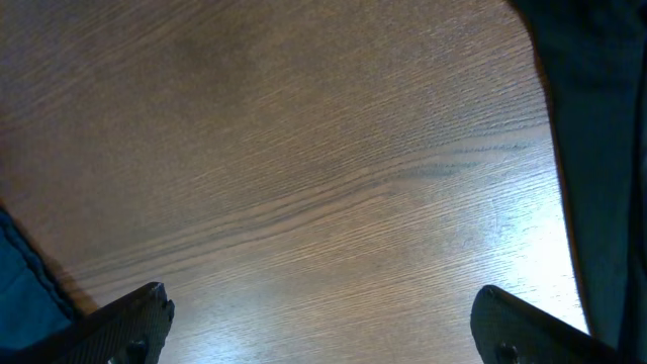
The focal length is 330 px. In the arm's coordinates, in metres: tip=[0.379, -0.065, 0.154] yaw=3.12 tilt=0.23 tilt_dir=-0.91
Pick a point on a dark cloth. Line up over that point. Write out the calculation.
Dark cloth: at (587, 31)
Going straight down, the gripper lands at: (352, 174)
Gap right in the picture ≈ 0.140 m
Gap up in the picture ≈ 0.097 m
Picture right, in the arm's axes = (cos(yaw), sin(yaw)) = (cos(3.12), sin(3.12)) = (-1.000, 0.022)
Picture up, in the arm's axes = (-sin(yaw), cos(yaw)) = (-0.022, -1.000)
Move = gap right · picture right + gap up · picture up = 0.140 · (-1.000, 0.022) + 0.097 · (-0.022, -1.000) = (-0.142, -0.094) m
Target = tip + move = (0.379, -0.065) + (-0.142, -0.094) = (0.237, -0.159) m
Distance to move = √((-0.142)² + (-0.094)²) = 0.170 m
Lined up to begin with (within 0.02 m)? 0.170 ≥ 0.02, so no
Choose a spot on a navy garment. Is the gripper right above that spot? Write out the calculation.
Navy garment: at (38, 312)
Going straight down, the gripper lands at: (352, 174)
Gap right in the picture ≈ -0.313 m
Gap up in the picture ≈ -0.157 m
Picture right, in the arm's axes = (cos(yaw), sin(yaw)) = (cos(3.12), sin(3.12)) = (-1.000, 0.022)
Picture up, in the arm's axes = (-sin(yaw), cos(yaw)) = (-0.022, -1.000)
Move = gap right · picture right + gap up · picture up = -0.313 · (-1.000, 0.022) + (-0.157) · (-0.022, -1.000) = (0.316, 0.150) m
Target = tip + move = (0.379, -0.065) + (0.316, 0.150) = (0.695, 0.085) m
Distance to move = √(0.316² + 0.150²) = 0.350 m
Lined up (within 0.02 m)? 0.350 ≥ 0.02, so no
